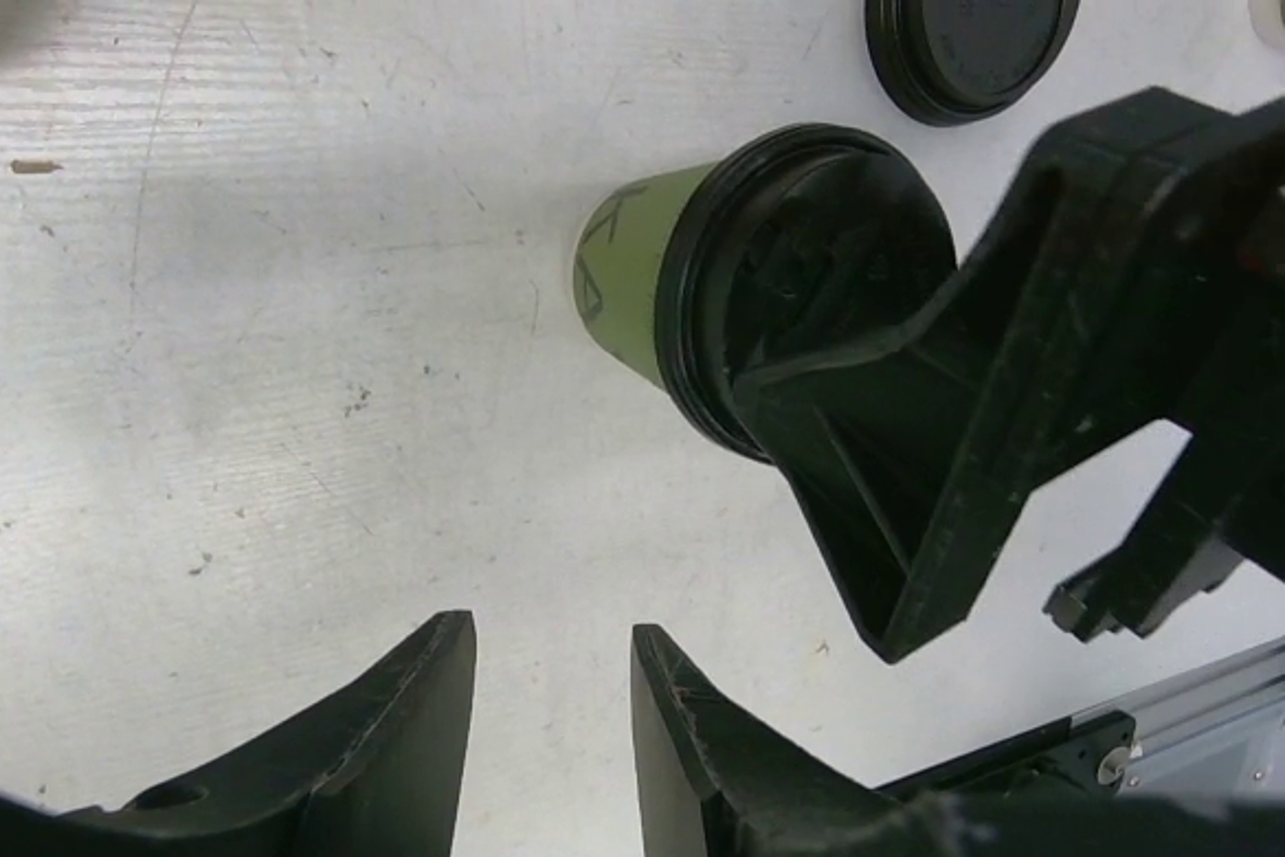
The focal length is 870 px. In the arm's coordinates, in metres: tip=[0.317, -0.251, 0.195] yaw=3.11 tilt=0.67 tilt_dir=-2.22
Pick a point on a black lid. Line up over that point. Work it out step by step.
Black lid: pixel (956, 60)
Spot straight below the gripper: (358, 420)
Offset right in the image ≈ 0.230 m
Offset up in the image ≈ 0.125 m
Image right, in the arm's axes = (cos(yaw), sin(yaw)) = (cos(3.11), sin(3.11)) = (-1.000, 0.032)
Image up, in the arm's axes = (-sin(yaw), cos(yaw)) = (-0.032, -1.000)
Move = offset right × image right + offset up × image up = 0.230 × (-1.000, 0.032) + 0.125 × (-0.032, -1.000) = (-0.234, -0.118) m
Target = tip + move = (0.317, -0.251) + (-0.234, -0.118) = (0.083, -0.369) m
Length of the move = √((-0.234)² + (-0.118)²) = 0.262 m
Lined up already (within 0.02 m)? 0.262 ≥ 0.02, so no
